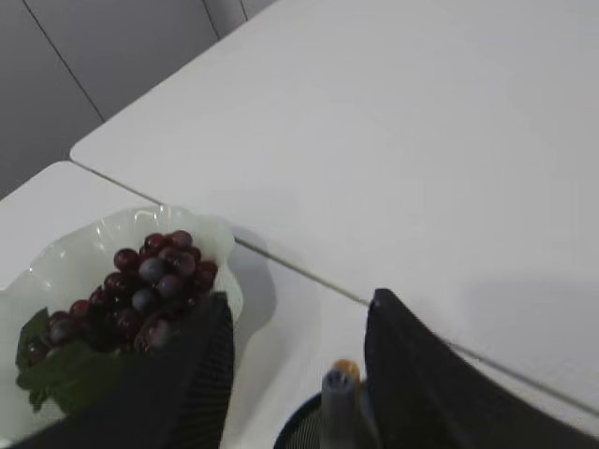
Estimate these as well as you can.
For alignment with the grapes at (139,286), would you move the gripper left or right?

left

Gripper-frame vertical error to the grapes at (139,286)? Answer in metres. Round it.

0.13 down

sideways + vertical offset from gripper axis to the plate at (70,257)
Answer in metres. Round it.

0.20 to the left; 0.14 down

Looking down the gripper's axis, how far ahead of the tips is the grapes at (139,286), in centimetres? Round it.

20

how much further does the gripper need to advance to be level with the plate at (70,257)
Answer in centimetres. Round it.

27

